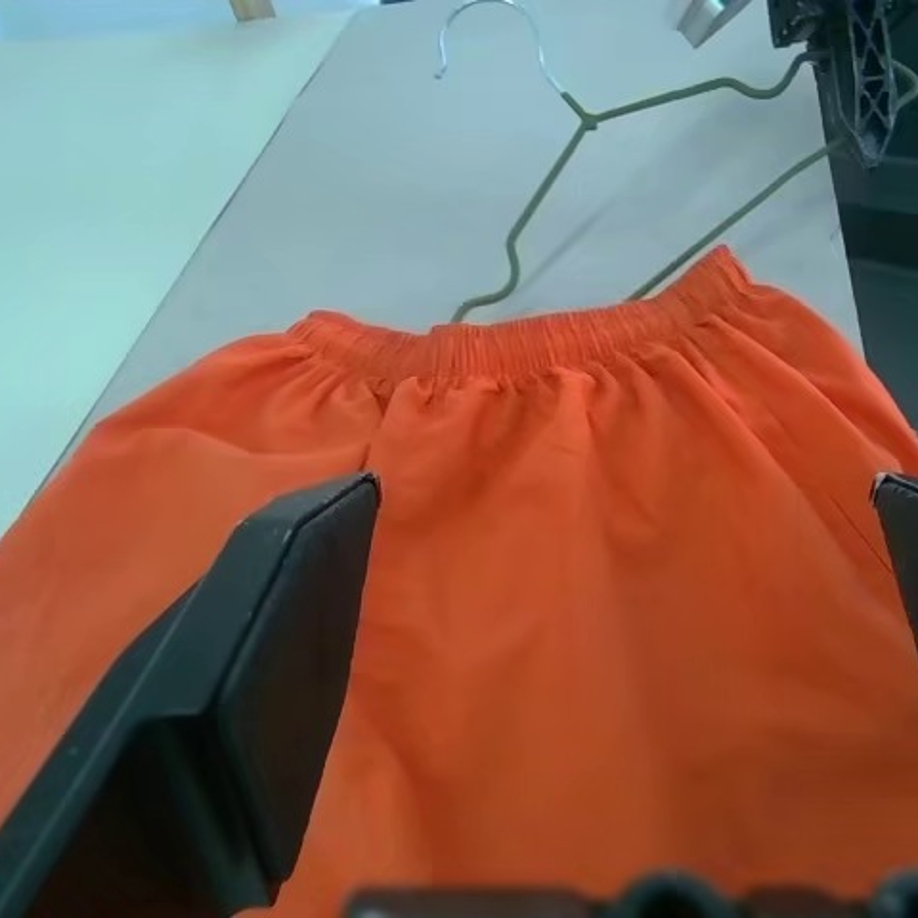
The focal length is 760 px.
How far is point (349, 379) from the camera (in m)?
0.351
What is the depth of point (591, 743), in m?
0.254
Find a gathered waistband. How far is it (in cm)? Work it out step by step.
Position in the image: (568, 339)
Edges: (330, 358), (753, 289)
Apparent size = √((753 − 330)² + (358 − 289)²) = 429 px
Real size ≈ 19.9 cm
Depth = focal length × real size / apparent size = 760 × 19.9 / 429 = 35.3 cm
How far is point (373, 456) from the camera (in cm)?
31.1
